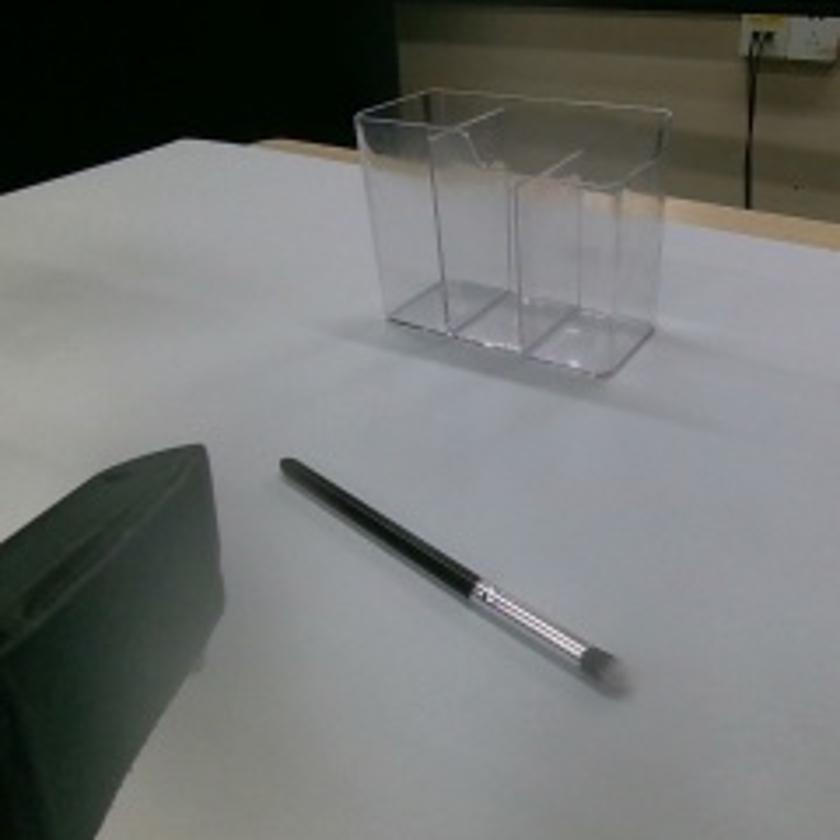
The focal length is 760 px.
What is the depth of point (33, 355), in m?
0.371
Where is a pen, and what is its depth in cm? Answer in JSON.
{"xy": [593, 663], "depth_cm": 20.5}
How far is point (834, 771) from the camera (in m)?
0.181
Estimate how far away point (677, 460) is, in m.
0.284
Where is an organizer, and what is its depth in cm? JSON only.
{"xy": [509, 180], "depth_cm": 30.3}
